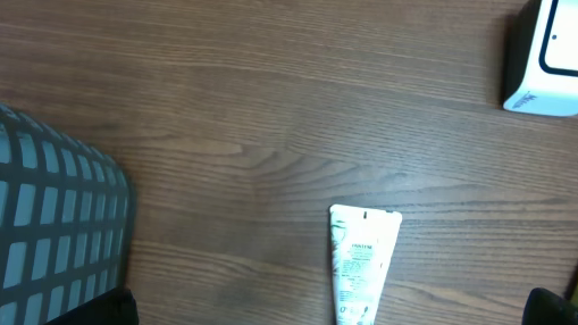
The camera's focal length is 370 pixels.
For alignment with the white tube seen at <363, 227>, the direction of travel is right.
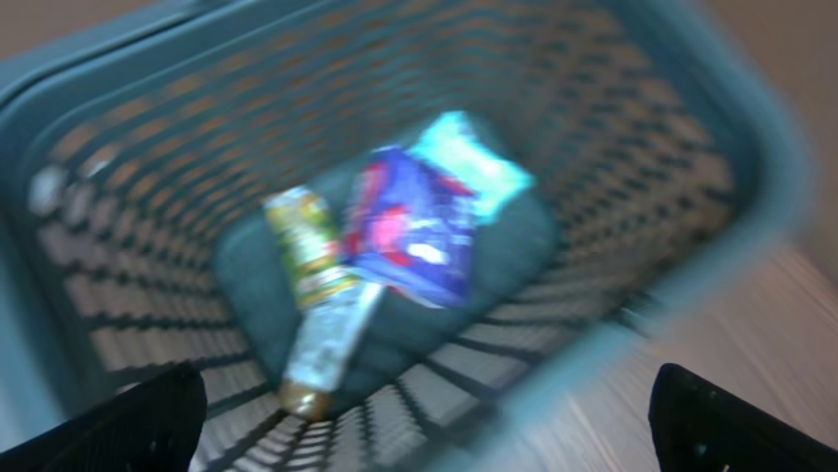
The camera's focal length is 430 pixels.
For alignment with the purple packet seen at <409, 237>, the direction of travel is left.
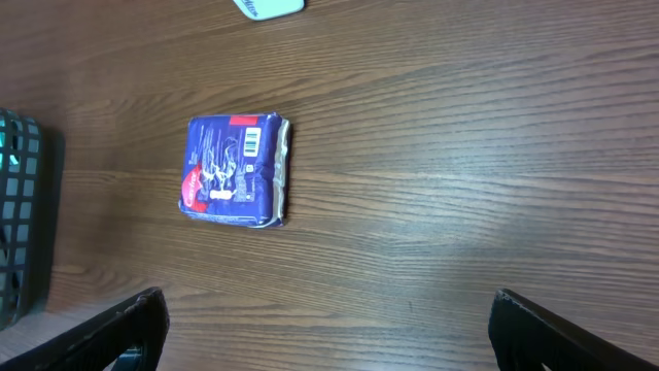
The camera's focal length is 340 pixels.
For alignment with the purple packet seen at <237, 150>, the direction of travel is left.
